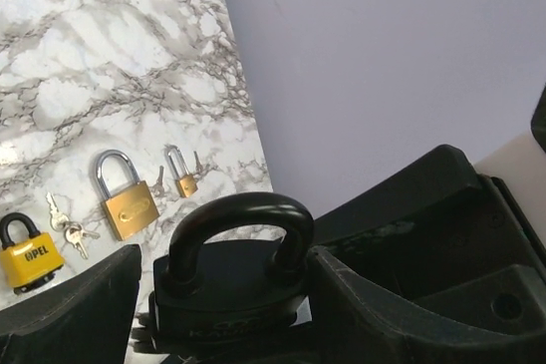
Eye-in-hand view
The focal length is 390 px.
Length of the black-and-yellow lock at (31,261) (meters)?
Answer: roughly 0.069 meters
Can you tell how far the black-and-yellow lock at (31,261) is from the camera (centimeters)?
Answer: roughly 34.4 centimeters
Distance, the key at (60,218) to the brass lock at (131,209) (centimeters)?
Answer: roughly 8.3 centimeters
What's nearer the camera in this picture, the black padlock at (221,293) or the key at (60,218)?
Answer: the black padlock
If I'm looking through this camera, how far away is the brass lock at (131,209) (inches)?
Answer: roughly 18.1 inches
